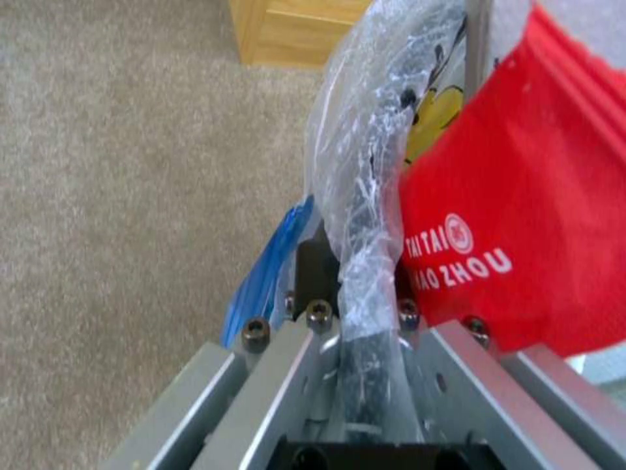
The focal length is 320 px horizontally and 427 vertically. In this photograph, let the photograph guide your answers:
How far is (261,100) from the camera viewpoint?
0.589 meters

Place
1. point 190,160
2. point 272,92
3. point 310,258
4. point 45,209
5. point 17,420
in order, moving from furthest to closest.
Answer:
point 272,92 > point 190,160 > point 45,209 > point 17,420 > point 310,258

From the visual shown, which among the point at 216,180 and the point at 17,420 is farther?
the point at 216,180

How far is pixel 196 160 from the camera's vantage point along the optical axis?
0.507 m

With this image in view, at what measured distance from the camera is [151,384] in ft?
1.295

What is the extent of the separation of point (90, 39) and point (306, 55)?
1.155 feet

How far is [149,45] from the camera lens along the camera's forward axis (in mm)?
528

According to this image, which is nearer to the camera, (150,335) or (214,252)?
(150,335)

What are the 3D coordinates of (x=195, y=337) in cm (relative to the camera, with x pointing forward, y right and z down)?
(42.9, -15.8, 10.2)

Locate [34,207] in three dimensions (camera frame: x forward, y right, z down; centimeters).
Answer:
(39.4, -34.6, -2.6)

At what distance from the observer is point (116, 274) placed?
412 mm

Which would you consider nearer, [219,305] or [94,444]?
[94,444]

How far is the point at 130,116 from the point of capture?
47.9 cm

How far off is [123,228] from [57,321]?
0.112 metres

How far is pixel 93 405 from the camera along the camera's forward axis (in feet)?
1.195

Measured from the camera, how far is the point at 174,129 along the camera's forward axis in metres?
0.505

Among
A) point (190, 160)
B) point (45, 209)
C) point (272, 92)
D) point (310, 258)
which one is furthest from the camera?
point (272, 92)

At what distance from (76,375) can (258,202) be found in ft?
0.951

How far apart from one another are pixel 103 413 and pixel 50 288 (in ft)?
0.421

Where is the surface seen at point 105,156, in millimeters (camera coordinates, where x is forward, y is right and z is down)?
(448, -291, -84)

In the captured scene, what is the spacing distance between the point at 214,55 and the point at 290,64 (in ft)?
0.459

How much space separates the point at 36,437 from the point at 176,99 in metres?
0.383

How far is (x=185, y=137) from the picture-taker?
1.674 ft
